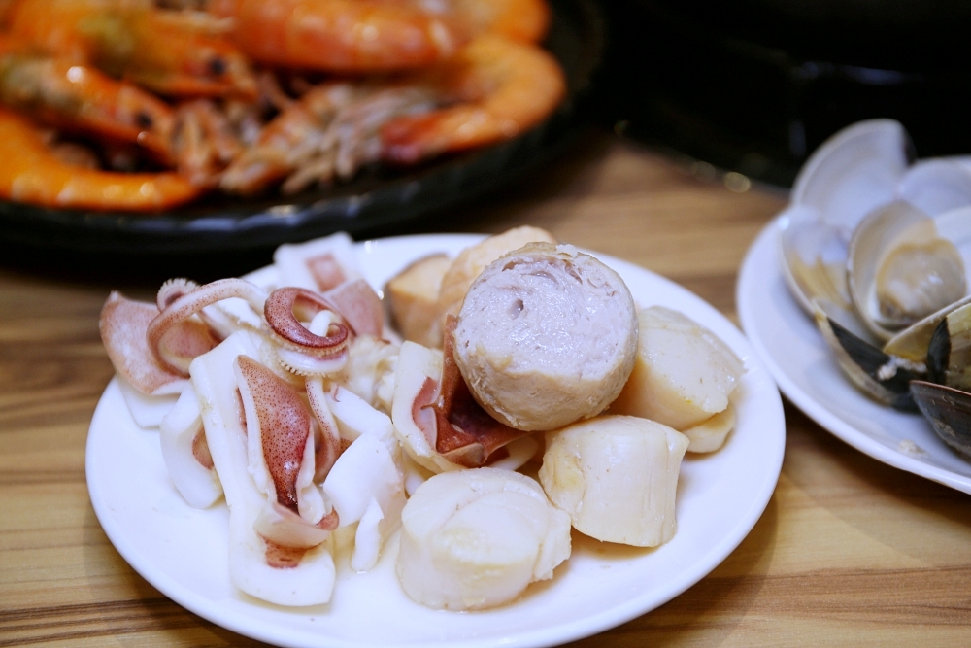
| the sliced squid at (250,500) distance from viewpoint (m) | 0.21 |
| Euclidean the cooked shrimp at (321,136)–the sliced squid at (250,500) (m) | 0.16 |
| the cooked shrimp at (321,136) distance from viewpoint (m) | 0.35 |
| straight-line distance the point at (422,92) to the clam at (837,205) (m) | 0.14 |
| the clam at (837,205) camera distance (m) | 0.29 |
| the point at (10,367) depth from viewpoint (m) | 0.28 |
